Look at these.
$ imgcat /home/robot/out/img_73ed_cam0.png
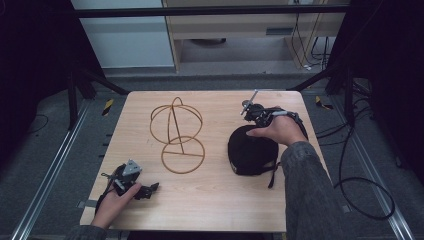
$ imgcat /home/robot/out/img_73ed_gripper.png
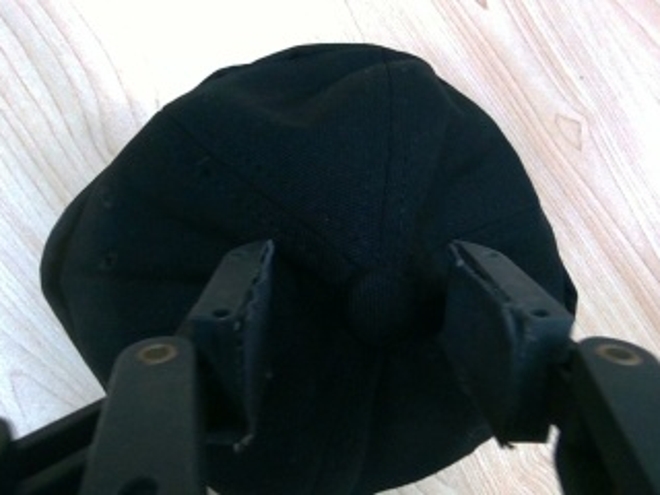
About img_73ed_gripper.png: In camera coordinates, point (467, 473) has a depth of 22.3 cm.
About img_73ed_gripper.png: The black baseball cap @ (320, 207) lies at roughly 10.8 cm from the camera.
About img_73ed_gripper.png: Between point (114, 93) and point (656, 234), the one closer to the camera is point (114, 93).
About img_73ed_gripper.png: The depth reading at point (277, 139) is 11.2 cm.
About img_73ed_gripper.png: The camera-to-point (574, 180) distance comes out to 22.4 cm.
